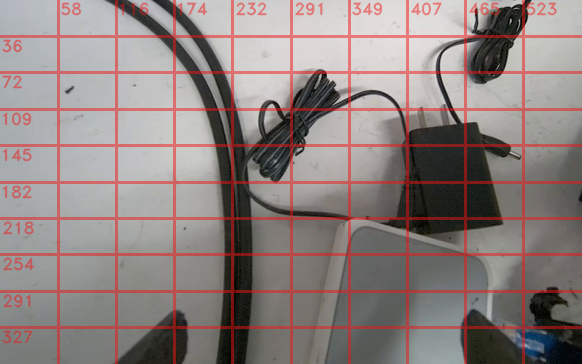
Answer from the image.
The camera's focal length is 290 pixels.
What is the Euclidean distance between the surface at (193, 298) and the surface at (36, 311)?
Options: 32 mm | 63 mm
63 mm
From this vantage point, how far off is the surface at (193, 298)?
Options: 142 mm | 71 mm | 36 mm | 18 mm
142 mm
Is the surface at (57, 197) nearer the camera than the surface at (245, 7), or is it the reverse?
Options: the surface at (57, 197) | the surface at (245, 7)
the surface at (57, 197)
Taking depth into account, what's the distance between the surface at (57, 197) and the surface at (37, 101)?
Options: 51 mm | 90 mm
51 mm
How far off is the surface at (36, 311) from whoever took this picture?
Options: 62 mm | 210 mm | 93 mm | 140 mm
140 mm
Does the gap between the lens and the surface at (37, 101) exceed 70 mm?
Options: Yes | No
Yes
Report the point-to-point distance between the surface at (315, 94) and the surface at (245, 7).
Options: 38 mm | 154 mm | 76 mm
76 mm
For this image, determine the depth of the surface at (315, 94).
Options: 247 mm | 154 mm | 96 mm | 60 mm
154 mm
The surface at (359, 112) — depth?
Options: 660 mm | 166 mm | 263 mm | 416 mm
166 mm
